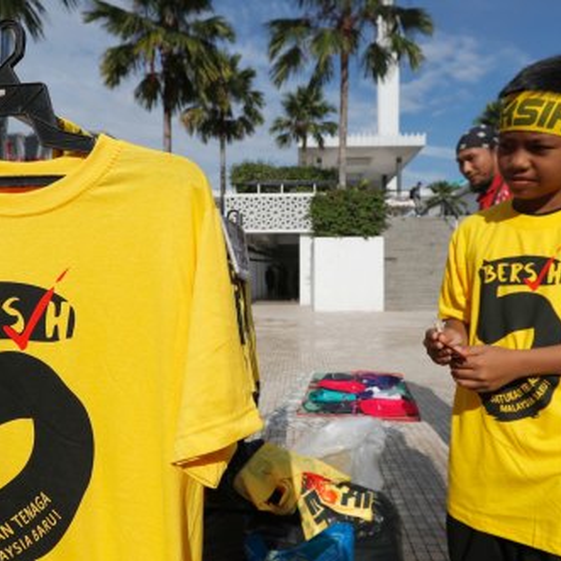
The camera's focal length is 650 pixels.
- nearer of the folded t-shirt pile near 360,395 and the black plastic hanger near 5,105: the black plastic hanger
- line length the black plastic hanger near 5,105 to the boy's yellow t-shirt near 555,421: 97.5cm
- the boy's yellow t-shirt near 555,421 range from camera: 102.7cm
